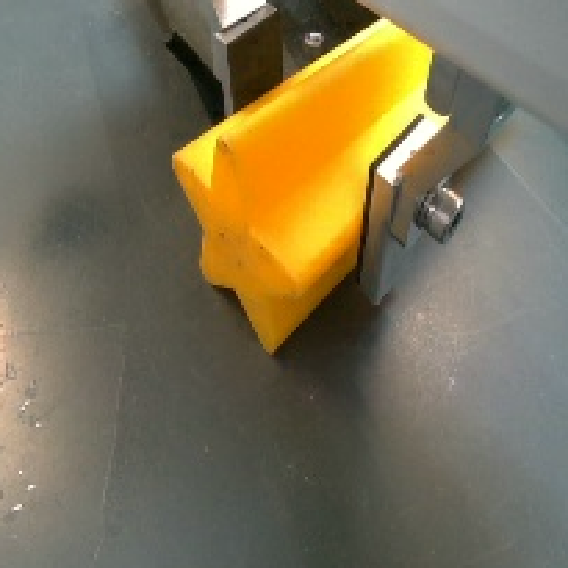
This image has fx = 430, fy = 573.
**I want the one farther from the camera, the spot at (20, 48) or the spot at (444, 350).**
spot at (20, 48)

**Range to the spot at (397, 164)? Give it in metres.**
0.097

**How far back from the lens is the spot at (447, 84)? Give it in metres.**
0.098

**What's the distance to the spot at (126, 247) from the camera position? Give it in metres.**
0.156

